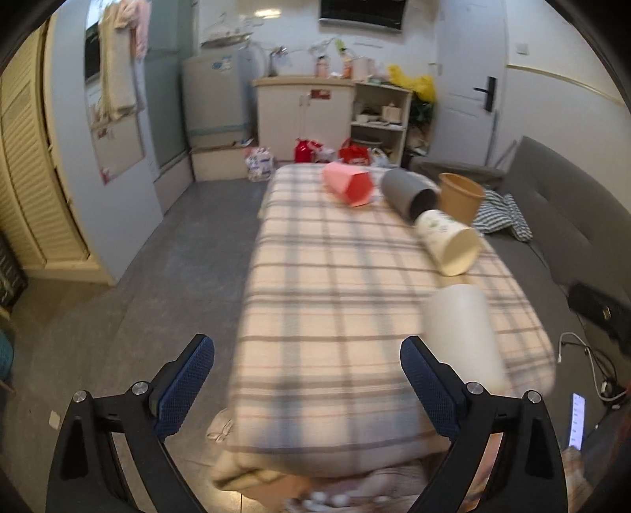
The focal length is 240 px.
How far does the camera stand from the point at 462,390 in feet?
0.21

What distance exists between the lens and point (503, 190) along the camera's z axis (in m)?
0.89

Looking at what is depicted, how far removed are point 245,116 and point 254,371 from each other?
1.88 metres

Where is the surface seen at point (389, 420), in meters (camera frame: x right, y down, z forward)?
(0.066, 0.121, 0.161)

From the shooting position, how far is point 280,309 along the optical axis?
24.5 centimetres

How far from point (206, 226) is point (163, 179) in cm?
53.4

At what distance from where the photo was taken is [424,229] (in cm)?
30.7

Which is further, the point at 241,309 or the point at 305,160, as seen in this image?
the point at 305,160

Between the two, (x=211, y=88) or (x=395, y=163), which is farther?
(x=395, y=163)

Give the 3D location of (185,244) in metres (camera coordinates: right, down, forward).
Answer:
(-0.645, -0.139, 1.164)

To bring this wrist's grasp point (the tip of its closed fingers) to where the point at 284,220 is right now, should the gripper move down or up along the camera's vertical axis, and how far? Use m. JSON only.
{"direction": "up", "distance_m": 0.112}

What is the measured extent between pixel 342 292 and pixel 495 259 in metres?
0.29

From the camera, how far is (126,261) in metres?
1.01

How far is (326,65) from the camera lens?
4.537 ft

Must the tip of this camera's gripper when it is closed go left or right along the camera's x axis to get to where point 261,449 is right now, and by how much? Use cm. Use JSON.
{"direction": "left", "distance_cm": 3.5}

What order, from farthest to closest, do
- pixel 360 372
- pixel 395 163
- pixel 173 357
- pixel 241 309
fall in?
pixel 395 163 > pixel 241 309 > pixel 173 357 > pixel 360 372

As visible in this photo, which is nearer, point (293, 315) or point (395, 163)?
point (293, 315)

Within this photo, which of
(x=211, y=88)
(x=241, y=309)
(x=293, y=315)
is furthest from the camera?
(x=211, y=88)

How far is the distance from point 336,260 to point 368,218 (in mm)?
125

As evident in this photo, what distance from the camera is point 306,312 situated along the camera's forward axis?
0.24m

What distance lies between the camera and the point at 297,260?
302 mm

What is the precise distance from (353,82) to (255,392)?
195.7 centimetres

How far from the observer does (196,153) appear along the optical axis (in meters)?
1.64

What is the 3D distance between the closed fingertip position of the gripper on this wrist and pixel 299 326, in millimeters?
102

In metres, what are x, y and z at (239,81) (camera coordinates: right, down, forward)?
(-0.481, -1.347, 1.288)

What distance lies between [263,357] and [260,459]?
0.09m

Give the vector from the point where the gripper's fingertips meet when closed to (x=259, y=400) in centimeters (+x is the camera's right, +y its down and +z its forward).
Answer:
(-3.9, 7.1, 4.4)
